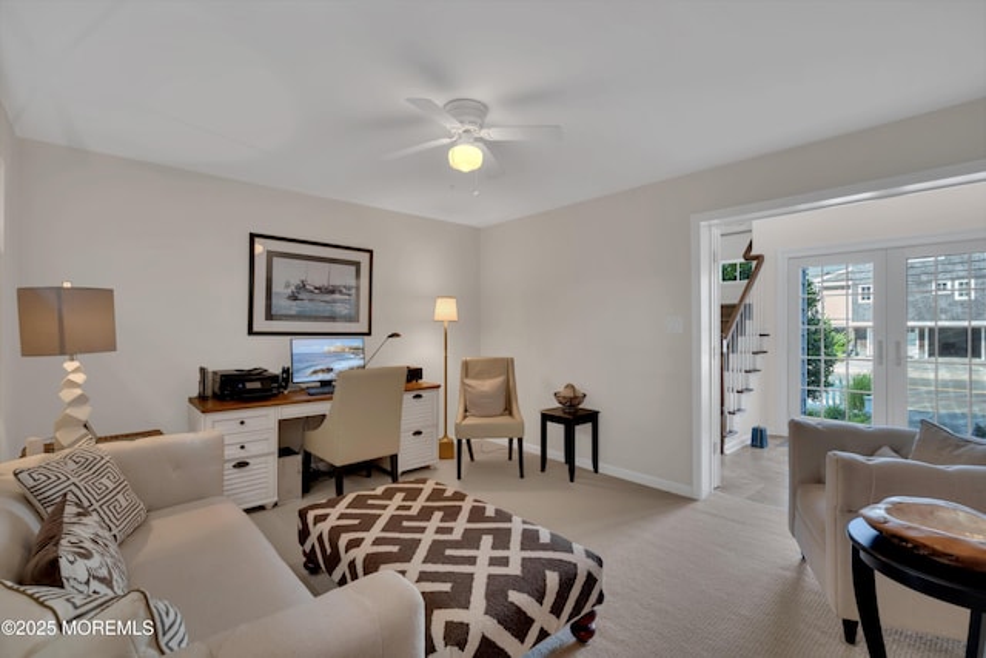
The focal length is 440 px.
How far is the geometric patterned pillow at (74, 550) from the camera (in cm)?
110.0
